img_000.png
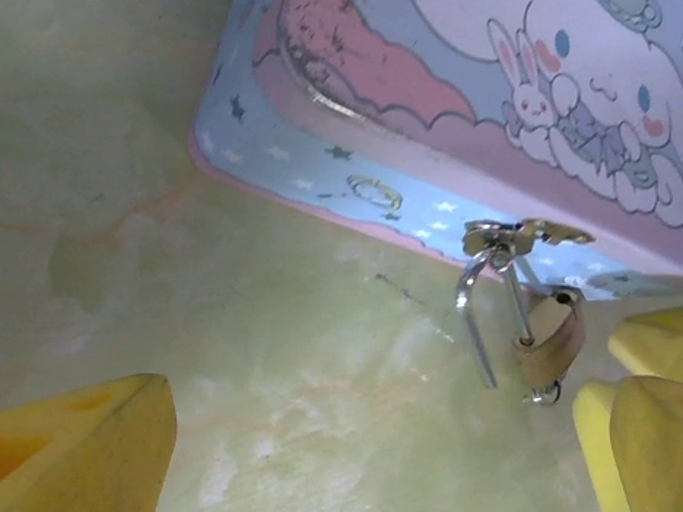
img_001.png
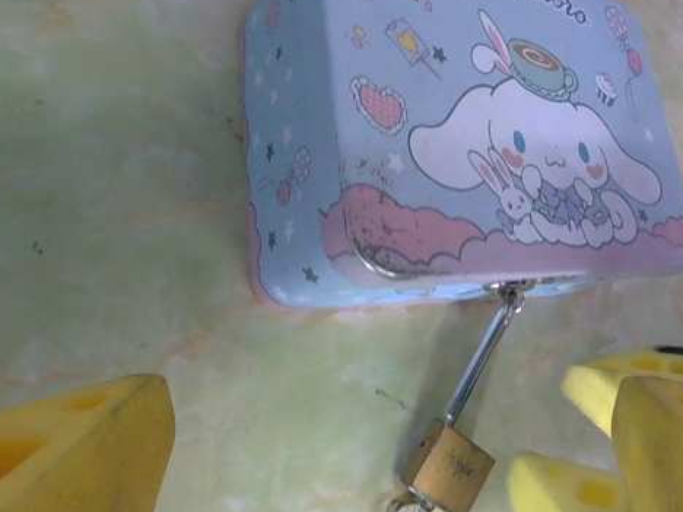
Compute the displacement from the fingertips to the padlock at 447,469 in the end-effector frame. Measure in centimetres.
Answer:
Go 2.0 centimeters right, 11.7 centimeters down and 6.3 centimeters forward.
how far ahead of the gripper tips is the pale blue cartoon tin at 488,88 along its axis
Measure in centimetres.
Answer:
12.0 centimeters from the fingertips.
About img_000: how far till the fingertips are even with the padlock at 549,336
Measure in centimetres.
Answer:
Around 8.1 centimeters forward.
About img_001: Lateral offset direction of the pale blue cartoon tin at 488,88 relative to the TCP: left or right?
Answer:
It's right for the pale blue cartoon tin at 488,88.
